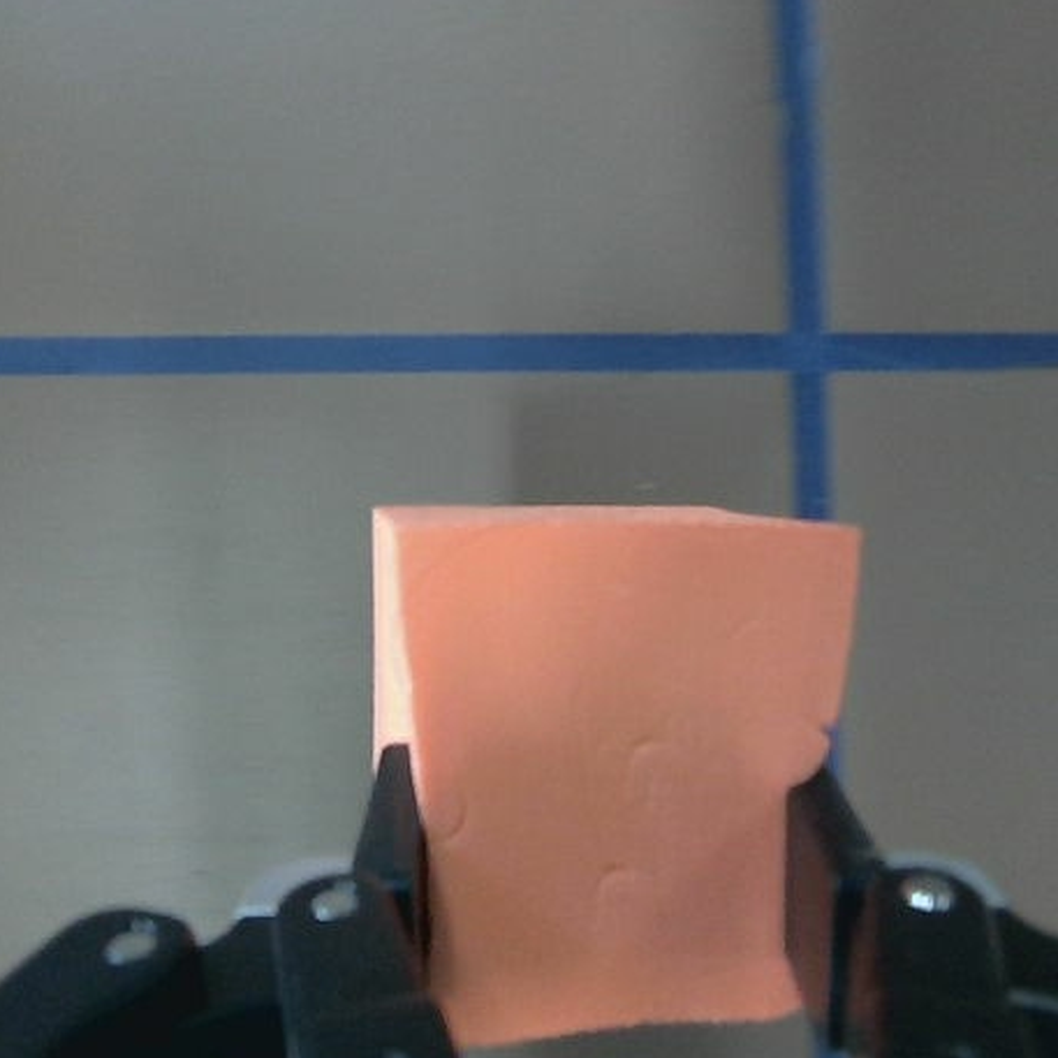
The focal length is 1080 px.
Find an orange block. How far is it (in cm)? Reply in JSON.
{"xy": [610, 684], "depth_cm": 13.4}
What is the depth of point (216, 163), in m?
0.28
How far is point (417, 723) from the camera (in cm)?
13.1
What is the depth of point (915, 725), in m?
0.29
